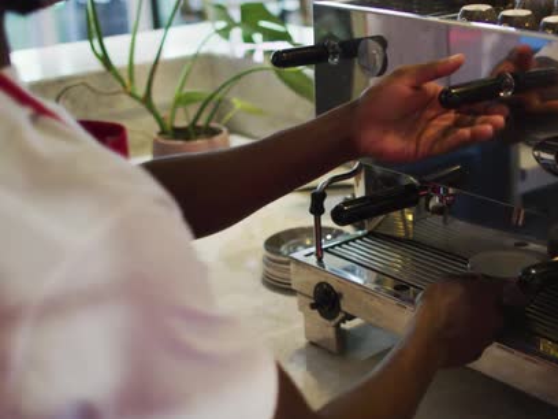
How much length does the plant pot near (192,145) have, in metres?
0.15
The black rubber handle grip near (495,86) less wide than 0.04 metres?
yep
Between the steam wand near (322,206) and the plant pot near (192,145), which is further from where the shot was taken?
plant pot
